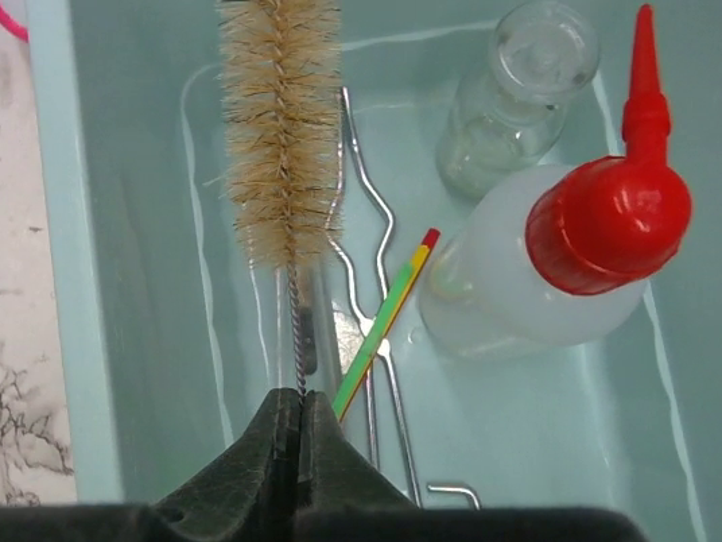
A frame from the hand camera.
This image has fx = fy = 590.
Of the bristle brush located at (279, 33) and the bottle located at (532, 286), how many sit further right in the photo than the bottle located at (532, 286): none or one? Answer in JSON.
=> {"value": "none"}
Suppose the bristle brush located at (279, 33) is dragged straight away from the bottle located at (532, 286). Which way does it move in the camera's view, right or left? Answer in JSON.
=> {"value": "left"}
